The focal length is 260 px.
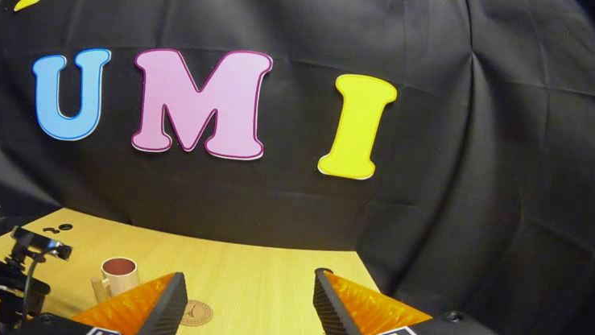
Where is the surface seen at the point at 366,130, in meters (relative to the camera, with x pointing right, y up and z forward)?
(0.189, 0.111, 0.671)

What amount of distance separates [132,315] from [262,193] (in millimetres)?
615

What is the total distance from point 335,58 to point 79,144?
0.778 meters

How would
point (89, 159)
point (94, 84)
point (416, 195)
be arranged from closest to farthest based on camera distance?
point (94, 84) → point (89, 159) → point (416, 195)

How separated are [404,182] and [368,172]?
134 millimetres

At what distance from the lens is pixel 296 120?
643 mm

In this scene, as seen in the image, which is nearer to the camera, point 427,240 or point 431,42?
point 431,42

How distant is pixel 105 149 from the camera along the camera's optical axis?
575 mm

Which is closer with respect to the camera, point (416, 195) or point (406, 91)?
point (406, 91)

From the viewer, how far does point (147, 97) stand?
55.3cm

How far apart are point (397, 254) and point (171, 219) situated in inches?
29.74

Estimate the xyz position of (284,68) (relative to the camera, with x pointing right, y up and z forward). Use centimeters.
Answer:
(-2.3, 27.8, 60.2)

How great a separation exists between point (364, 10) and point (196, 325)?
948 millimetres

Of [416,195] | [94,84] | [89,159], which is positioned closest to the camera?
[94,84]

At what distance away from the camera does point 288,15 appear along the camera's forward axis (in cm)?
56.5

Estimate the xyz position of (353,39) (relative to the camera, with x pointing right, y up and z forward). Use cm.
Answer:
(16.8, 38.3, 60.7)

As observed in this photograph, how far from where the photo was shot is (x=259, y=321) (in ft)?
1.402

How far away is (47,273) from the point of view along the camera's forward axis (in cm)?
35.0

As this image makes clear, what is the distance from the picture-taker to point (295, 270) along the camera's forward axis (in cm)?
64.6

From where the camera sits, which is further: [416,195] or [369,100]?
[416,195]

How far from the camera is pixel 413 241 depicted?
31.82 inches

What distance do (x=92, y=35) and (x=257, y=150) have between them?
612 mm

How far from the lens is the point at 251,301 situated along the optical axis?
489 mm
